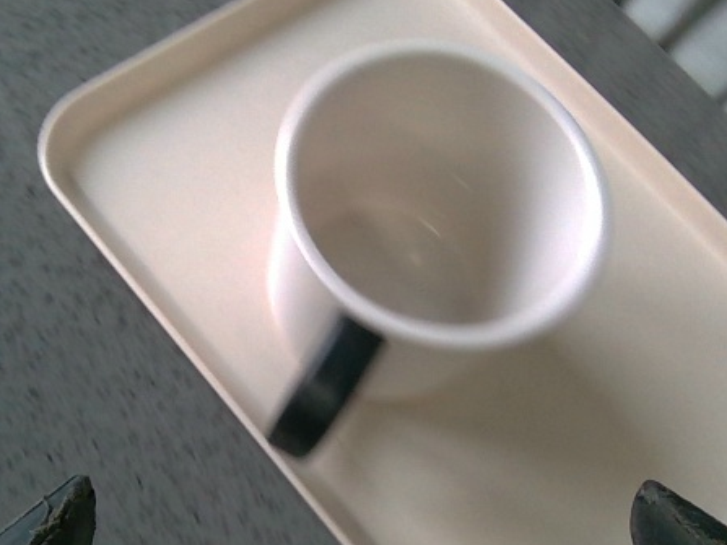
estimated depth of the mug	10.5 inches.
the mug horizontal side vs hand	Right.
